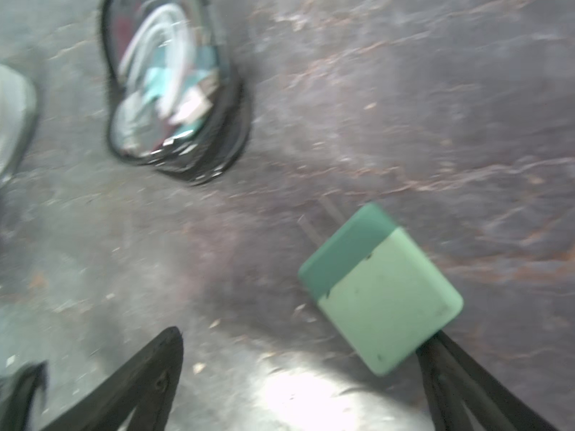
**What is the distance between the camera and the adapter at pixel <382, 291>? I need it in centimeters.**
8 cm.

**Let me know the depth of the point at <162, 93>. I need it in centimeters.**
11 cm.

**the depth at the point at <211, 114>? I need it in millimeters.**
109 mm.

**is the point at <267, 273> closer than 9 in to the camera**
Yep.

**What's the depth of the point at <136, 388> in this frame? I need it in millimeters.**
70 mm.

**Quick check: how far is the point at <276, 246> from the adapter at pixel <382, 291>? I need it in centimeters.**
6 cm.

